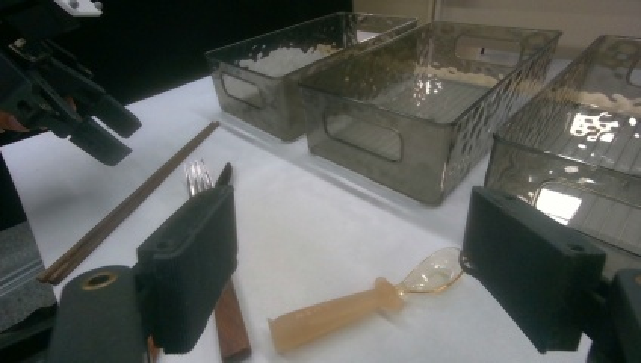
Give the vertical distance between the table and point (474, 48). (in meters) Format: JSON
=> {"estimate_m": 0.048}
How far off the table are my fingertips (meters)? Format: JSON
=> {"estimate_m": 0.114}
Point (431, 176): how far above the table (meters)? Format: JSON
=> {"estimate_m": 0.032}
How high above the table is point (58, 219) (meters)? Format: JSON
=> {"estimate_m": 0.000}
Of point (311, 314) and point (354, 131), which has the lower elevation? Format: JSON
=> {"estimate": "point (311, 314)"}
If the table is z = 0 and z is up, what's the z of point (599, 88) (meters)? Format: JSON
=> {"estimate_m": 0.023}
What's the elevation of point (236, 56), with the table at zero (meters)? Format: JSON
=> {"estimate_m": 0.063}
